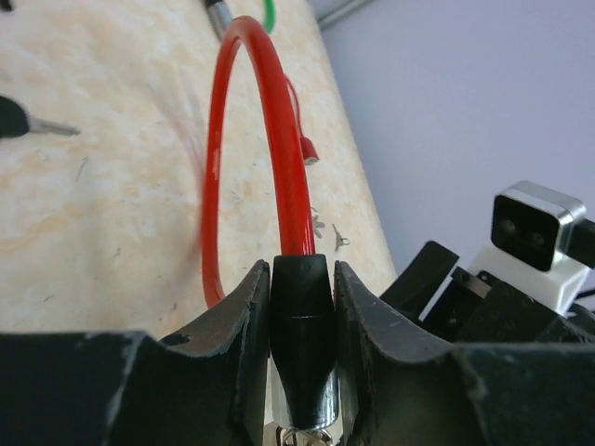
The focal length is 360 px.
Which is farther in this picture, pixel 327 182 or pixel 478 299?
pixel 327 182

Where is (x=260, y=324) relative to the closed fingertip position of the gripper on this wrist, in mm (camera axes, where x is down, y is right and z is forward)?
(8, -12, -51)

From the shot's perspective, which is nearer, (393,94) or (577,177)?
(577,177)

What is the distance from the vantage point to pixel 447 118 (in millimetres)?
716

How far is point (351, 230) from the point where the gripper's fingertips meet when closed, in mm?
448

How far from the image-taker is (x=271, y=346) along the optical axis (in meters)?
0.122

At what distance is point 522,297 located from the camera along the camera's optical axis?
20.3 centimetres

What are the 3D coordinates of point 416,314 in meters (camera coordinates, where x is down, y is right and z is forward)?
(0.058, 0.072, 0.229)

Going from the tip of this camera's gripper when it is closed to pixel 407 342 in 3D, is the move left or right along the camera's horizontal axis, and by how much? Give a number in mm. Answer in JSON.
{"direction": "right", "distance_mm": 20}

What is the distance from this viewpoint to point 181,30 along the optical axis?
35.2 cm

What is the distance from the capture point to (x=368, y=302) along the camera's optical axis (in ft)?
0.325

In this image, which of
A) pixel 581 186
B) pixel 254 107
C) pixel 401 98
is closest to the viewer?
pixel 254 107

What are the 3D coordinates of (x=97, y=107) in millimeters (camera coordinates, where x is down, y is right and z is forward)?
(-79, -139, 244)

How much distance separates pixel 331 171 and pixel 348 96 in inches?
11.97

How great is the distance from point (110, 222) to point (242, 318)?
0.177 m

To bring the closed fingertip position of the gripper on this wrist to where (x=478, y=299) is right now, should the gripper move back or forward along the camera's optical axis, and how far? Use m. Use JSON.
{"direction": "forward", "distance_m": 0.080}

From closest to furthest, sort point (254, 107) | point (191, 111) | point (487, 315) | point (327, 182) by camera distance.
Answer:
point (487, 315) < point (191, 111) < point (254, 107) < point (327, 182)

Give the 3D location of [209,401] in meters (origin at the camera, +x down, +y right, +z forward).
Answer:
(0.028, -0.014, 0.056)

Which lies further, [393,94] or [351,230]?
[393,94]

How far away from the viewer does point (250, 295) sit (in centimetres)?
10.5

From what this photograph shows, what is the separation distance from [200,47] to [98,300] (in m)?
0.278

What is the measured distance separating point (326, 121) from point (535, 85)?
38.1 centimetres

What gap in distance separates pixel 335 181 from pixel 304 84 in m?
0.171

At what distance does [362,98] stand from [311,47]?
0.543ft

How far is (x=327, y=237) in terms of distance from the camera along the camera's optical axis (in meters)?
0.502

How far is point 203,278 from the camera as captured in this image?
277mm

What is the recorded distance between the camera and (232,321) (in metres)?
0.086
